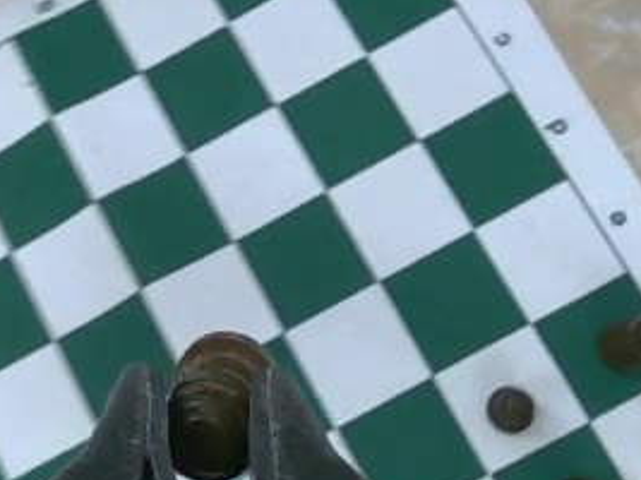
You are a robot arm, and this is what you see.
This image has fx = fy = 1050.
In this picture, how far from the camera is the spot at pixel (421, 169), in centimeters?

37.1

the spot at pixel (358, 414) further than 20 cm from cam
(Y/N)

Y

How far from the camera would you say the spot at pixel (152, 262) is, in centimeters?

36.9

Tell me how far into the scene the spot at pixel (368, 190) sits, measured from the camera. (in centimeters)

37.0

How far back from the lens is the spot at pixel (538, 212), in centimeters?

36.5

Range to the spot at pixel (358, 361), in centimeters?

35.7

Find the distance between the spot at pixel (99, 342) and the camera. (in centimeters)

36.5

